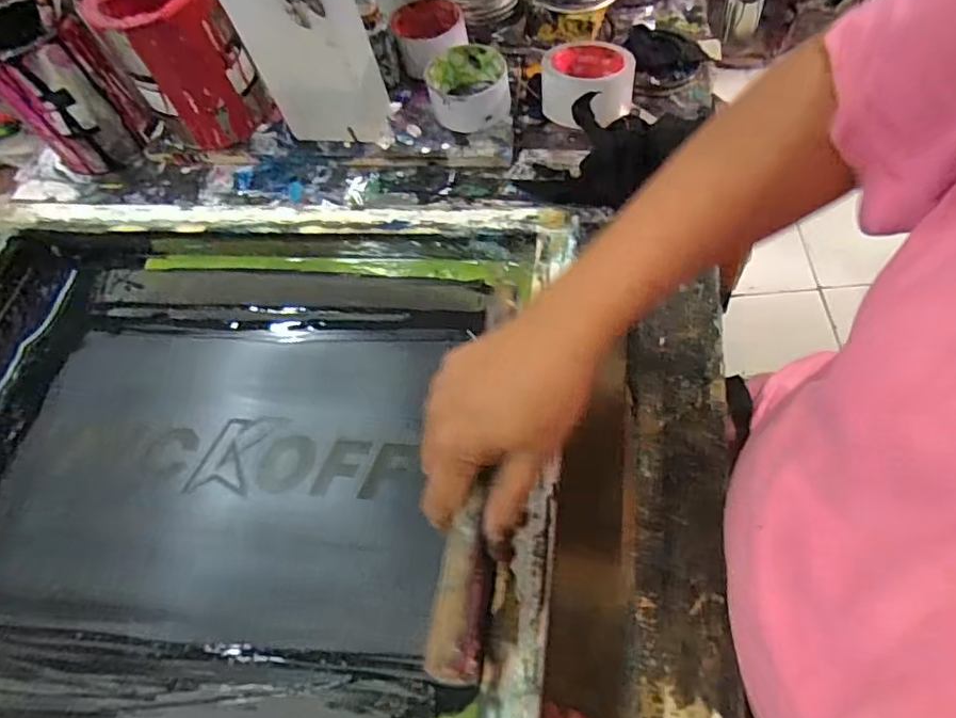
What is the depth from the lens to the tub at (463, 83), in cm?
63.0
